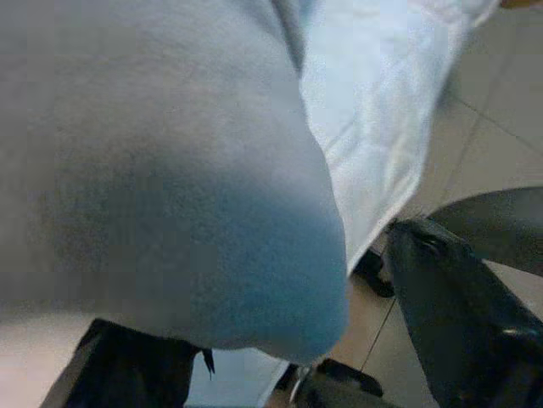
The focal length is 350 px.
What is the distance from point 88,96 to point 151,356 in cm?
4.9

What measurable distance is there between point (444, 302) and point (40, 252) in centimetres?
7.9

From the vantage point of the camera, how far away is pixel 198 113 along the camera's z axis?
64 mm

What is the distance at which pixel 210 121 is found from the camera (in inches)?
2.53

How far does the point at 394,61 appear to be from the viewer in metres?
0.224

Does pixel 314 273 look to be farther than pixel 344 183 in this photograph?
No

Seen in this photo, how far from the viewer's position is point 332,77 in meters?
0.198

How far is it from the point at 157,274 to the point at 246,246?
0.016m

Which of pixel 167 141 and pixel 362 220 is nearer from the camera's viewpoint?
pixel 167 141

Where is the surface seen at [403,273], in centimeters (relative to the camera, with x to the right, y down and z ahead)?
(3.5, 1.8, 9.3)

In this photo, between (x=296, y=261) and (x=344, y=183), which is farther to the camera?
(x=344, y=183)

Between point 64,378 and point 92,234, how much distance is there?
0.026 meters

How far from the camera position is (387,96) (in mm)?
217

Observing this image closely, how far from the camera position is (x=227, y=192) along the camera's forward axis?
61 millimetres

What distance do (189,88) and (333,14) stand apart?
0.588ft

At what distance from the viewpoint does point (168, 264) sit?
5.8cm

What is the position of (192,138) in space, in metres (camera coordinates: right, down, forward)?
(-0.015, -0.012, 0.062)

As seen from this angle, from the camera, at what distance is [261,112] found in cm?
7.1

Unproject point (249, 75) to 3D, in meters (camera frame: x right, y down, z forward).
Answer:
(-0.005, -0.028, 0.074)

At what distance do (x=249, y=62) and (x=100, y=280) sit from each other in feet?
0.174

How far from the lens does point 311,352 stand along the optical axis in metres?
0.072
